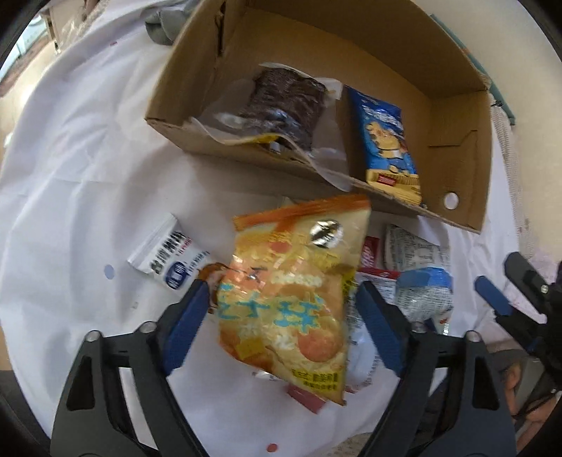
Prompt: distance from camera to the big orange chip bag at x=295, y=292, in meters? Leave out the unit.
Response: 0.089

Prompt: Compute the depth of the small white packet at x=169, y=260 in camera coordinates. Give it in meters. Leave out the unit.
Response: 0.119

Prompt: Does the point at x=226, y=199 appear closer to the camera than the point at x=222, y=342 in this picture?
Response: nope

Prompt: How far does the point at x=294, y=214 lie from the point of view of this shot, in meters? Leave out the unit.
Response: 0.108

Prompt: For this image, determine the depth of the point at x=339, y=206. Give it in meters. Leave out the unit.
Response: 0.100

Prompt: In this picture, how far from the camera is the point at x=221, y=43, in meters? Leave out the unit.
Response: 0.125

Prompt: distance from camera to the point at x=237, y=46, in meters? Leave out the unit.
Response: 0.146

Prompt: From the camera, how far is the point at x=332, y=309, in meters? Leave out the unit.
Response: 0.088

